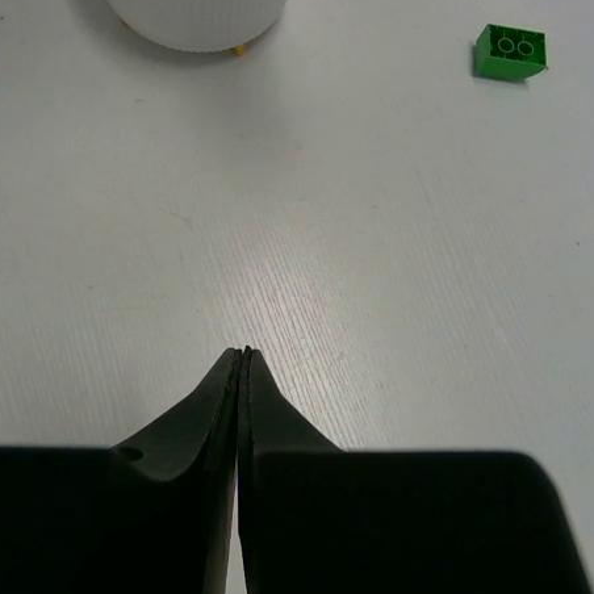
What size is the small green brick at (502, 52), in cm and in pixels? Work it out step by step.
Actual size ≈ 5.4 cm
Edges: (476, 48), (545, 60)
Size in the image = sqrt((545 - 476)^2 + (60 - 48)^2) = 70 px
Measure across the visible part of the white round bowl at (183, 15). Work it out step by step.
Actual size ≈ 11.2 cm
Edges: (120, 17), (277, 17)
Size in the image = 277 - 120 = 157 px
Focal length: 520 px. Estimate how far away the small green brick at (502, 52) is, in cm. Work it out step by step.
Distance = focal length * actual size / size in the image = 520 * 5.4 / 70 = 40.1 cm
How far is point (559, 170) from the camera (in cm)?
40.0
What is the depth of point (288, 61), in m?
0.40
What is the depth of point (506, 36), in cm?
40.6
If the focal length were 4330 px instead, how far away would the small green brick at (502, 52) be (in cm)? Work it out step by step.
Distance = focal length * actual size / size in the image = 4330 * 5.4 / 70 = 334.0 cm
